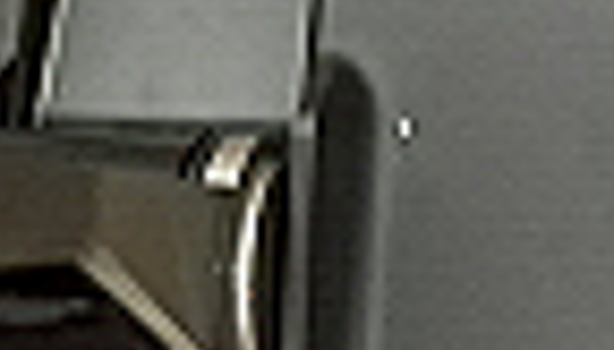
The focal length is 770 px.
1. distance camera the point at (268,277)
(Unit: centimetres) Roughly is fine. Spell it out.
Thirty-four centimetres.
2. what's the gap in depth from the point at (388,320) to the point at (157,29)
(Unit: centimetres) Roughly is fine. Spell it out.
Nine centimetres.
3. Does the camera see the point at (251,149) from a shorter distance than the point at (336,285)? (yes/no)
Yes.
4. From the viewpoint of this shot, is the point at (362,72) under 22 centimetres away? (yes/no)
No.
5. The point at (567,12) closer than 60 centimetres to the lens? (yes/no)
Yes.
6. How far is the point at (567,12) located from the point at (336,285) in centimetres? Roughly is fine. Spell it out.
Eighteen centimetres.
